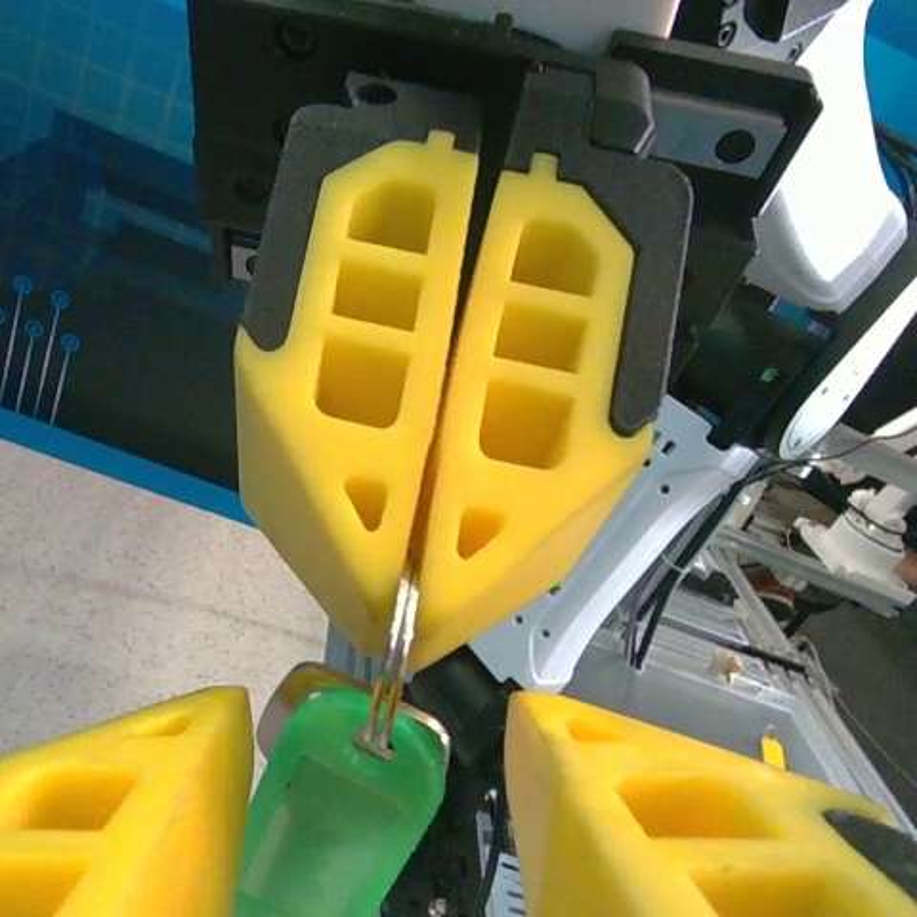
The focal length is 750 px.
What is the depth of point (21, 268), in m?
0.696
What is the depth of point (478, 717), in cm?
45.3
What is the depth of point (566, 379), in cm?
9.0
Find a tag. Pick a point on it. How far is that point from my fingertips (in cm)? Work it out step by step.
Where the fingertips would meet: at (376, 730), depth ≈ 9.3 cm
Tag: at (339, 816), depth ≈ 8.7 cm
Forward = object depth - fingertip depth = 8.7 - 9.3 = -0.6 cm
Right of the fingertips ≈ -0.5 cm
Down from the fingertips ≈ 0.8 cm
Distance = sqrt(forward^2 + right^2 + down^2) = sqrt((-0.6)^2 + (-0.5)^2 + 0.8^2) = 1.1 cm
